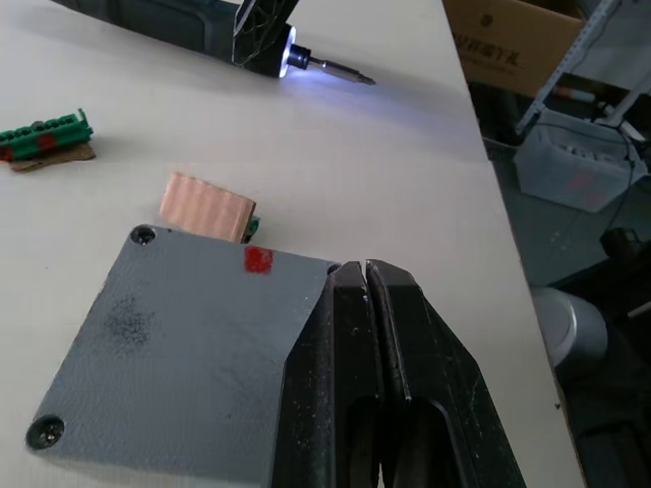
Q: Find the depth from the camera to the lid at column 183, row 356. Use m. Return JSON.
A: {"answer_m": 0.114}
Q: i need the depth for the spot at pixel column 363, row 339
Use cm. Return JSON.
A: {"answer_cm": 6.4}
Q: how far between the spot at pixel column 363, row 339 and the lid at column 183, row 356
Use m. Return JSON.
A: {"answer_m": 0.071}
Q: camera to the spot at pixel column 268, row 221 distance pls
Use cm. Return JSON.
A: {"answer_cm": 22.1}
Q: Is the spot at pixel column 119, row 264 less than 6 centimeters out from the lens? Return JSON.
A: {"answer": false}
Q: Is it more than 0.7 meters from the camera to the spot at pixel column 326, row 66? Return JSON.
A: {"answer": false}
